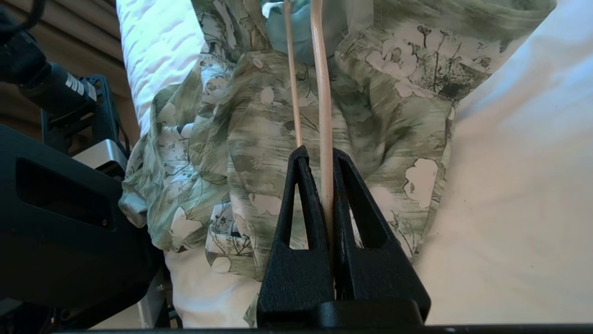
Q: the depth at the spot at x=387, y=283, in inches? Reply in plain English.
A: From the lens, the spot at x=387, y=283 is about 2.9 inches away.
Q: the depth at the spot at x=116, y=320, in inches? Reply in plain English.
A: From the lens, the spot at x=116, y=320 is about 15.7 inches away.
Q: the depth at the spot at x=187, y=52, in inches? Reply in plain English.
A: From the lens, the spot at x=187, y=52 is about 22.0 inches away.
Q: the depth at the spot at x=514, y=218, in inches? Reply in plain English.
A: From the lens, the spot at x=514, y=218 is about 9.4 inches away.
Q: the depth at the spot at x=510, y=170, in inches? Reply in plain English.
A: From the lens, the spot at x=510, y=170 is about 9.7 inches away.
